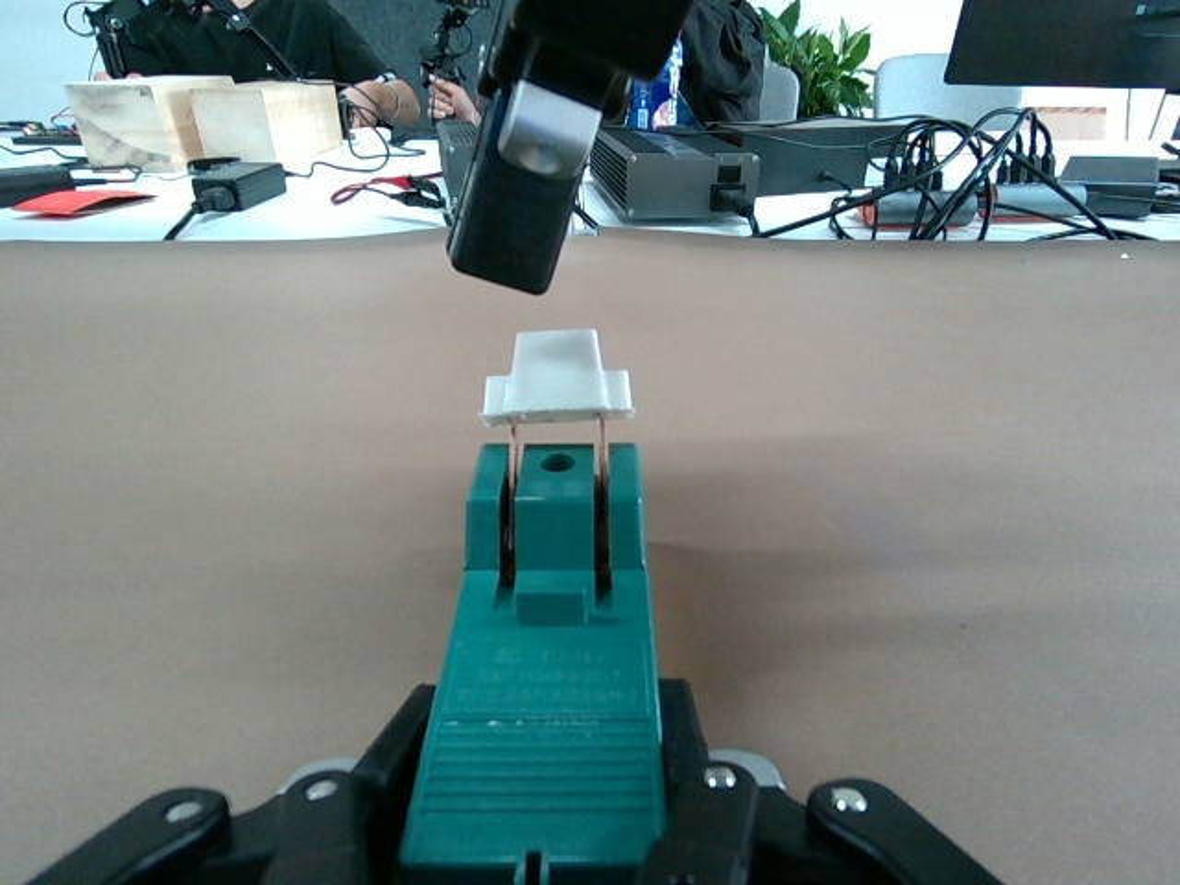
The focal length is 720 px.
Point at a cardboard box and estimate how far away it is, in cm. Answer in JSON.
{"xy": [268, 120], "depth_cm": 87.7}
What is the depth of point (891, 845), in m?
0.10
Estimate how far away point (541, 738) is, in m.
0.13
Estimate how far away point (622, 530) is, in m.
0.17
